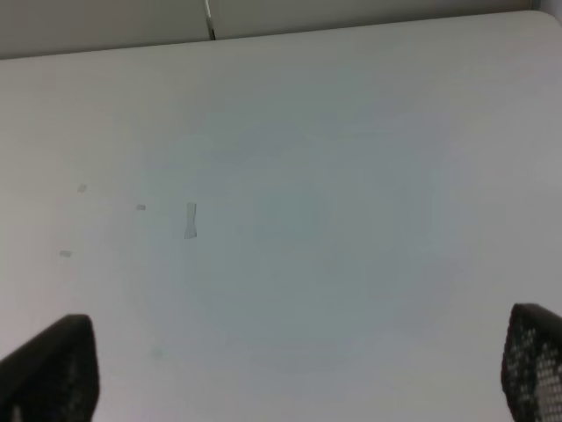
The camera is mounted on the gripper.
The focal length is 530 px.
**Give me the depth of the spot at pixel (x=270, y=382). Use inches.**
15.0 inches

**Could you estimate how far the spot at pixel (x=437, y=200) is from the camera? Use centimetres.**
47.1 centimetres

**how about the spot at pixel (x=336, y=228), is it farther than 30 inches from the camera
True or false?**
false

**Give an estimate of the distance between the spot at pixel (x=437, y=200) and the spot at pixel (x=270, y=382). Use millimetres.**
218 millimetres

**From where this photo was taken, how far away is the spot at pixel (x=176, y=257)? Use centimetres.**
45.5 centimetres

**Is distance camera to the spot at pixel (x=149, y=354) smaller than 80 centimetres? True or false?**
true

